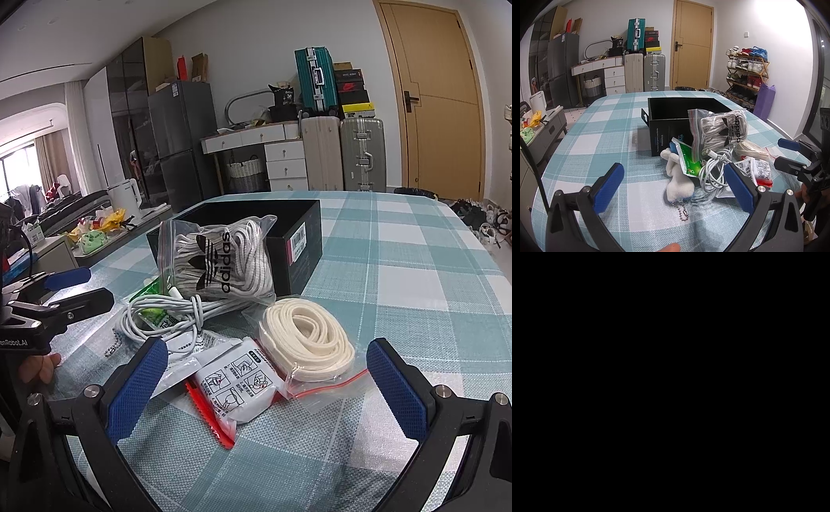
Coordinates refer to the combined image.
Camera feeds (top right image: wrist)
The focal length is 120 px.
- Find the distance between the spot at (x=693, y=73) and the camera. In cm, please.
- The spot at (x=693, y=73) has a depth from the camera of 238.9 cm.
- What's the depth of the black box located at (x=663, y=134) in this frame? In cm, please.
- Looking through the camera, the black box located at (x=663, y=134) is about 19.1 cm away.
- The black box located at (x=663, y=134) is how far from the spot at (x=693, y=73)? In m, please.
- A straight line from the spot at (x=693, y=73) to the black box located at (x=663, y=134) would be 2.544 m long.
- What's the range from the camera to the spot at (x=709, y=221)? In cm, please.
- The spot at (x=709, y=221) sits 11.2 cm from the camera.
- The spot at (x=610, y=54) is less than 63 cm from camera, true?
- Nope
